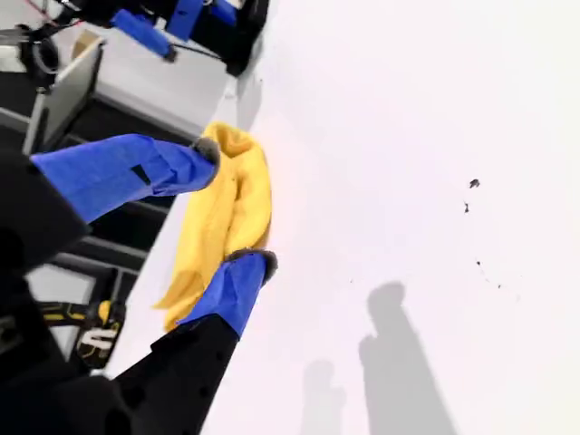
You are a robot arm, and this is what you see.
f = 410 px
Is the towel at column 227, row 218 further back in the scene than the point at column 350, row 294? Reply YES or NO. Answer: YES.
